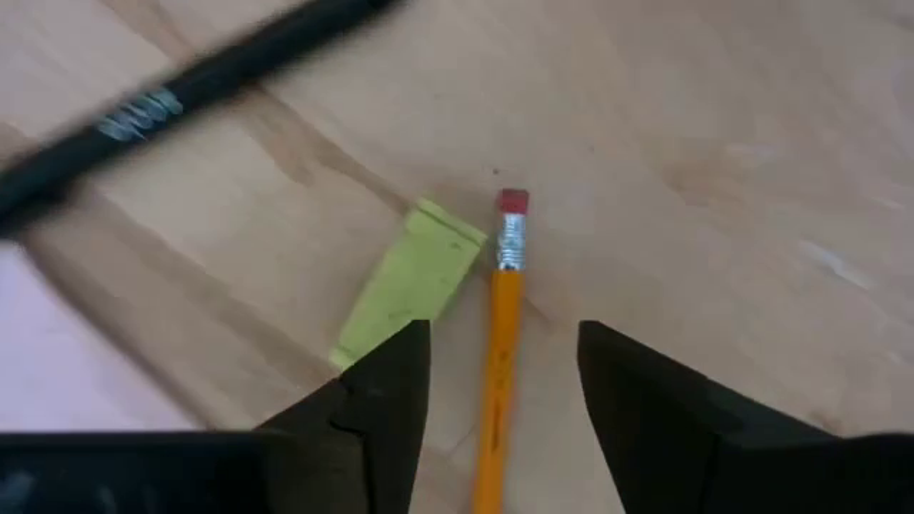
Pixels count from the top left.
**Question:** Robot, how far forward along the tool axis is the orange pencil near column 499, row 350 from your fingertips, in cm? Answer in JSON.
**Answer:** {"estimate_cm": 1.0}

